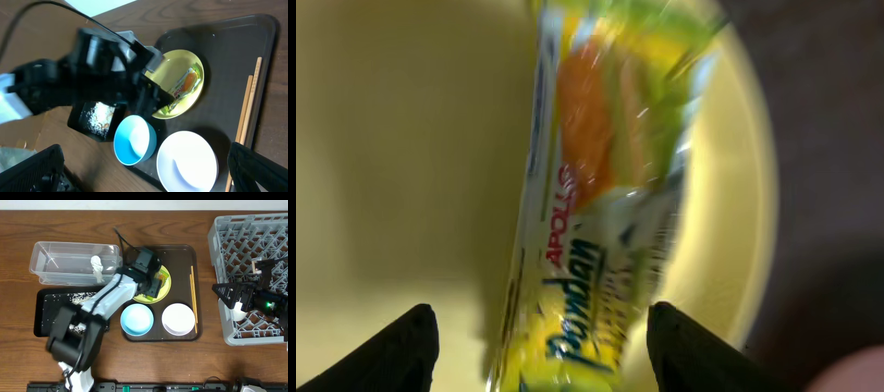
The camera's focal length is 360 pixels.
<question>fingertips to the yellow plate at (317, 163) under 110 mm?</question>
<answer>yes</answer>
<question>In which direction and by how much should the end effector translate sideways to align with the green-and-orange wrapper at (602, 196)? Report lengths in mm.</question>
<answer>Something like 21 mm to the right.</answer>
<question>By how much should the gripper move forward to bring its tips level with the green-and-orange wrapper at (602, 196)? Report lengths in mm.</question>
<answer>Around 33 mm forward.</answer>
